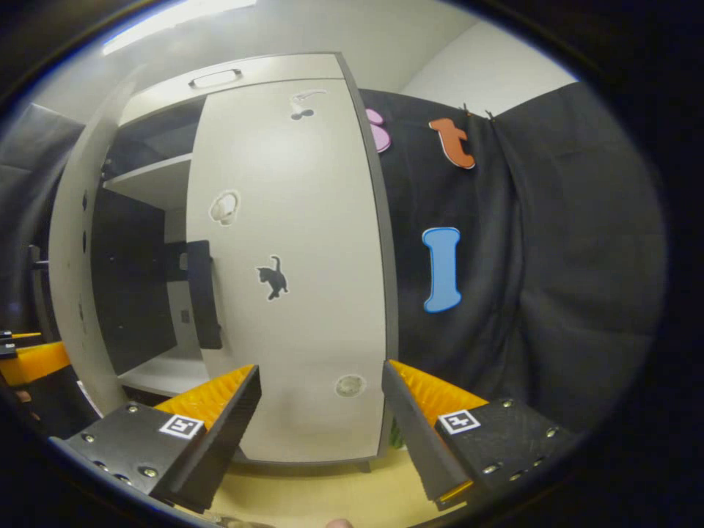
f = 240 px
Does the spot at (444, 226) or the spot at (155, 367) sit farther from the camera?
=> I'd go with the spot at (444, 226).
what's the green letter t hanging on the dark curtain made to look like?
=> the t is orange-red, not green
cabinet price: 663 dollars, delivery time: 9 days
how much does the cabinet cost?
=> the cabinet costs 663 dollars.
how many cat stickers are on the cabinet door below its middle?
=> just one
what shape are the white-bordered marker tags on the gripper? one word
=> square
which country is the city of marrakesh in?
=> morocco
